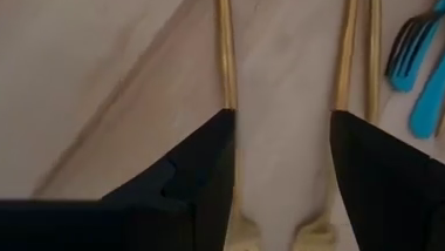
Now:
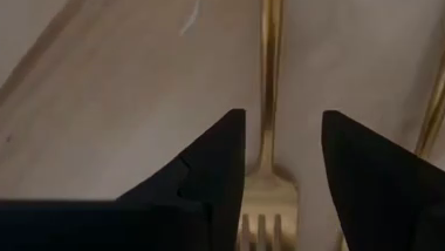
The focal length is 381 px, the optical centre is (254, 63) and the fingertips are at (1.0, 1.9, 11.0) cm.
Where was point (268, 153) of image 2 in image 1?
[238, 207]
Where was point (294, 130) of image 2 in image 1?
[253, 189]
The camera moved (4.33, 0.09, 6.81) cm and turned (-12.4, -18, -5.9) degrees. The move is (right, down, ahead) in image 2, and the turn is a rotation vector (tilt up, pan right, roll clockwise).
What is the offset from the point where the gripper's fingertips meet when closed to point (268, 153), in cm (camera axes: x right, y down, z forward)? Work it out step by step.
Same point in image 1: (238, 207)
Lens distortion: small
With the camera's turn undone = (238, 207) rotated by (12.4, 18, 5.9) degrees = (348, 125)
Shift in x = 348 - 268 = 80 px
Pixels from centre = 348 - 254 = 94 px
Depth = (focal length * move right - pixels from centre * move ahead) / shift = (381 * 4.33 - 94 * 6.81) / 80 = (1649.73 - 640.14) / 80 = 1009.59 / 80 = 12.6 cm
Right of the camera = (x - centre x) * depth / focal length = (268 - 254) * 12.6 / 381 = 0.5 cm
Down from the camera = (y - centre y) * depth / focal length = (153 - 63) * 12.6 / 381 = 3.0 cm
From the fingertips = (right, down, depth) - fingertips = (0.5, 3.0, 12.6) - (1.0, 1.9, 11.0) = (-0.5, 1.1, 1.6) cm
Between the fingers? maybe
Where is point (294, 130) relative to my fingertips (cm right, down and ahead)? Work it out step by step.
Same point in image 1: (253, 189)
Lens distortion: small
With the camera's turn undone = (253, 189) rotated by (12.4, 18, 5.9) degrees = (365, 111)
Shift in x = 365 - 294 = 71 px
Pixels from centre = 365 - 254 = 111 px
Depth = (focal length * move right - pixels from centre * move ahead) / shift = (381 * 4.33 - 111 * 6.81) / 71 = (1649.73 - 755.91) / 71 = 893.82 / 71 = 12.6 cm
Right of the camera = (x - centre x) * depth / focal length = (294 - 254) * 12.6 / 381 = 1.3 cm
Down from the camera = (y - centre y) * depth / focal length = (130 - 63) * 12.6 / 381 = 2.2 cm
From the fingertips = (right, down, depth) - fingertips = (1.3, 2.2, 12.6) - (1.0, 1.9, 11.0) = (0.3, 0.3, 1.6) cm
Between the fingers? maybe
